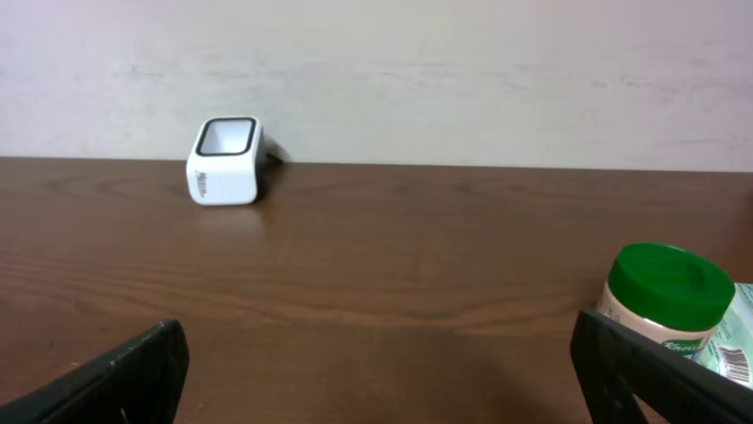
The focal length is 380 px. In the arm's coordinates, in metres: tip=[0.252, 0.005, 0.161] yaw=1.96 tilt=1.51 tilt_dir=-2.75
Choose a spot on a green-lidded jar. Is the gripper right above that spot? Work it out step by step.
Green-lidded jar: at (667, 295)
Where the gripper would land: below the image
Offset right in the image ≈ 0.181 m
Offset up in the image ≈ 0.117 m
Image right, in the arm's axes = (cos(yaw), sin(yaw)) = (cos(1.96), sin(1.96)) = (-0.379, 0.925)
Image up, in the arm's axes = (-sin(yaw), cos(yaw)) = (-0.925, -0.379)
Move = offset right × image right + offset up × image up = 0.181 × (-0.379, 0.925) + 0.117 × (-0.925, -0.379) = (-0.177, 0.123) m
Target = tip + move = (0.252, 0.005) + (-0.177, 0.123) = (0.075, 0.128) m
Length of the move = √((-0.177)² + 0.123²) = 0.216 m
Lined up (within 0.02 m)? 0.216 ≥ 0.02, so no
